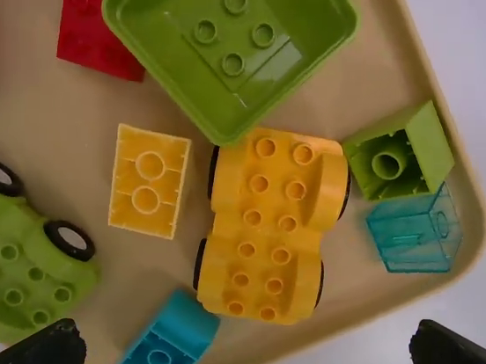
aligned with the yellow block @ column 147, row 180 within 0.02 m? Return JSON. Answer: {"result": false}
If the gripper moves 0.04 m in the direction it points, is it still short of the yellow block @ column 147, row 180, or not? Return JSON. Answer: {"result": true}
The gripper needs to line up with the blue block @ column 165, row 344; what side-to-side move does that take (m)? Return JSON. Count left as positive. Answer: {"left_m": 0.04}
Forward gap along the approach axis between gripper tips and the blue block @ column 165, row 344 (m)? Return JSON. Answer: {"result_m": 0.07}
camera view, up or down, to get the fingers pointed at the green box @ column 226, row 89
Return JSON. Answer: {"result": "up"}
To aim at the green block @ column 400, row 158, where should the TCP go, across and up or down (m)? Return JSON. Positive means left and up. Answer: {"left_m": -0.07, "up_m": 0.03}
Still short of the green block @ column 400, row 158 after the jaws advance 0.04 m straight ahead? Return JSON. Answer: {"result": true}
